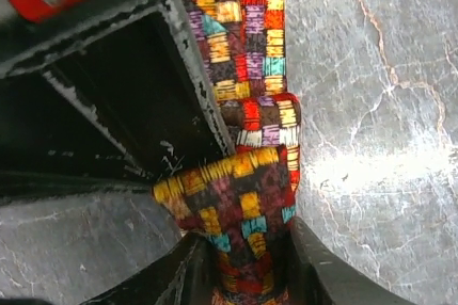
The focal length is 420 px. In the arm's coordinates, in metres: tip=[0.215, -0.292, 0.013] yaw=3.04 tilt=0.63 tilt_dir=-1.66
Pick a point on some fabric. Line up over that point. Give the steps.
Fabric: pixel (235, 199)
Spot straight below the gripper: (250, 226)
Gap right in the picture ~ -0.003 m
Gap up in the picture ~ 0.019 m
Picture right, in the arm's axes = (cos(yaw), sin(yaw)) = (cos(3.04), sin(3.04)) = (-0.995, 0.101)
Picture up, in the arm's axes = (-sin(yaw), cos(yaw)) = (-0.101, -0.995)
Move = gap right * picture right + gap up * picture up = -0.003 * (-0.995, 0.101) + 0.019 * (-0.101, -0.995) = (0.001, -0.019) m
New position = tip + move = (0.215, -0.292) + (0.001, -0.019) = (0.216, -0.311) m
Length of the move = sqrt(0.001**2 + (-0.019)**2) = 0.019 m
Already lined up (within 0.02 m)? 0.019 < 0.02, so yes
